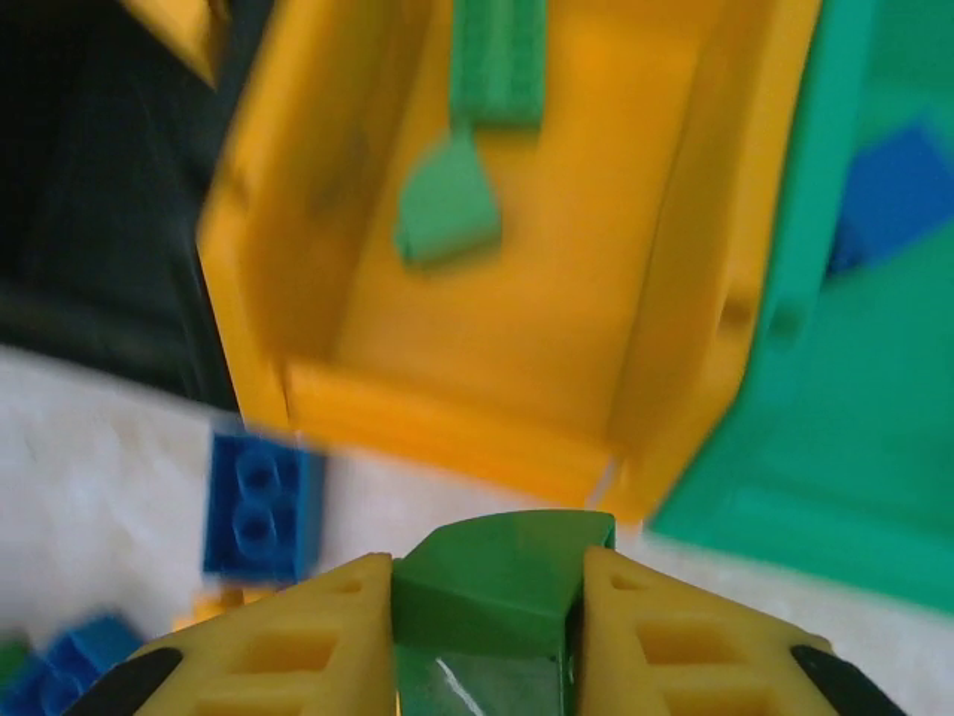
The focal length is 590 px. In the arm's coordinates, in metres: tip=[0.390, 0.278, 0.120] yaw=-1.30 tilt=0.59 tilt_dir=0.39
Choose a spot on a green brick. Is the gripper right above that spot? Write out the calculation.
Green brick: at (504, 575)
Where the gripper would land: (481, 586)
Error right in the image ≈ 0.004 m
Error up in the image ≈ 0.006 m
Image right, in the arm's axes = (cos(yaw), sin(yaw)) = (cos(-1.30), sin(-1.30)) = (0.267, -0.964)
Image up, in the arm's axes = (-sin(yaw), cos(yaw)) = (0.964, 0.267)
Move = error right × image right + error up × image up = 0.004 × (0.267, -0.964) + 0.006 × (0.964, 0.267) = (0.007, -0.002) m
Goal = tip + move = (0.390, 0.278) + (0.007, -0.002) = (0.397, 0.276) m
Distance to move = √(0.007² + (-0.002)²) = 0.007 m
Lined up (within 0.02 m)? 0.007 < 0.02, so yes
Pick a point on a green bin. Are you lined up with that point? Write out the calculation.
Green bin: at (835, 448)
Where the gripper would land: (481, 586)
Error right in the image ≈ 0.111 m
Error up in the image ≈ 0.021 m
Image right, in the arm's axes = (cos(yaw), sin(yaw)) = (cos(-1.30), sin(-1.30)) = (0.267, -0.964)
Image up, in the arm's axes = (-sin(yaw), cos(yaw)) = (0.964, 0.267)
Move = error right × image right + error up × image up = 0.111 × (0.267, -0.964) + 0.021 × (0.964, 0.267) = (0.050, -0.101) m
Goal = tip + move = (0.390, 0.278) + (0.050, -0.101) = (0.440, 0.177) m
Distance to move = √(0.050² + (-0.101)²) = 0.113 m
Lined up (within 0.02 m)? 0.113 ≥ 0.02, so no
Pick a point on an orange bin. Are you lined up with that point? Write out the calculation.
Orange bin: at (447, 425)
Where the gripper would land: (481, 586)
Error right in the image ≈ -0.013 m
Error up in the image ≈ 0.028 m
Image right, in the arm's axes = (cos(yaw), sin(yaw)) = (cos(-1.30), sin(-1.30)) = (0.267, -0.964)
Image up, in the arm's axes = (-sin(yaw), cos(yaw)) = (0.964, 0.267)
Move = error right × image right + error up × image up = -0.013 × (0.267, -0.964) + 0.028 × (0.964, 0.267) = (0.024, 0.020) m
Goal = tip + move = (0.390, 0.278) + (0.024, 0.020) = (0.414, 0.298) m
Distance to move = √(0.024² + 0.020²) = 0.031 m
Lined up (within 0.02 m)? 0.031 ≥ 0.02, so no
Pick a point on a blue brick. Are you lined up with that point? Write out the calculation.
Blue brick: at (895, 194)
Where the gripper would land: (481, 586)
Error right in the image ≈ 0.117 m
Error up in the image ≈ 0.095 m
Image right, in the arm's axes = (cos(yaw), sin(yaw)) = (cos(-1.30), sin(-1.30)) = (0.267, -0.964)
Image up, in the arm's axes = (-sin(yaw), cos(yaw)) = (0.964, 0.267)
Move = error right × image right + error up × image up = 0.117 × (0.267, -0.964) + 0.095 × (0.964, 0.267) = (0.123, -0.087) m
Goal = tip + move = (0.390, 0.278) + (0.123, -0.087) = (0.513, 0.191) m
Distance to move = √(0.123² + (-0.087)²) = 0.151 m
Lined up (within 0.02 m)? 0.151 ≥ 0.02, so no
